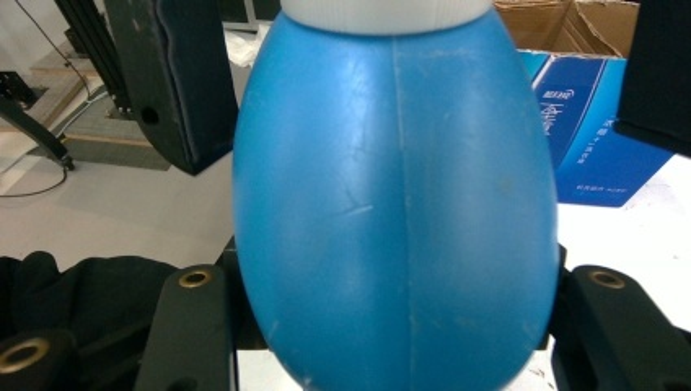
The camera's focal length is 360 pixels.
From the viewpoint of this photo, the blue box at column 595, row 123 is 29.2 cm away.
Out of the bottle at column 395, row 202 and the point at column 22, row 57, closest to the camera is the bottle at column 395, row 202.
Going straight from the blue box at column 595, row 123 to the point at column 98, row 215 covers 139.0 cm.
